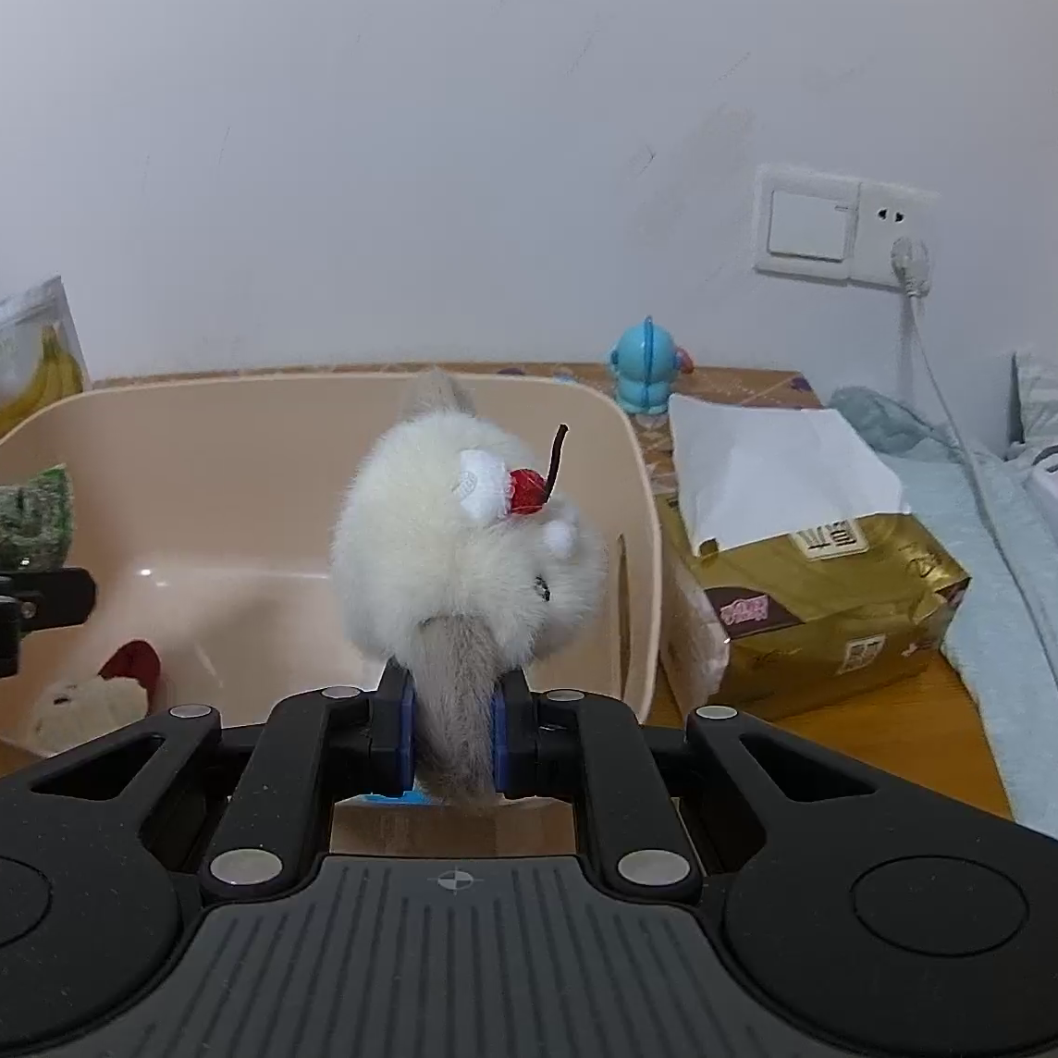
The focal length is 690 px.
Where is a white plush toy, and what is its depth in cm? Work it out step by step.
Pixel: (468, 572)
Edges: (338, 522), (560, 646)
Size in the image = sqrt((560 - 338)^2 + (646 - 522)^2) = 254 px
True size: about 4.9 cm
Distance from the camera = focal length * true size / size in the image = 690 * 4.9 / 254 = 13.3 cm
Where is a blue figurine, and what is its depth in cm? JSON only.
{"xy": [647, 358], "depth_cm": 46.2}
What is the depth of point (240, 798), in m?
0.068
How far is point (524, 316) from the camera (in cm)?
55.6
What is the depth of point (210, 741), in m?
0.082
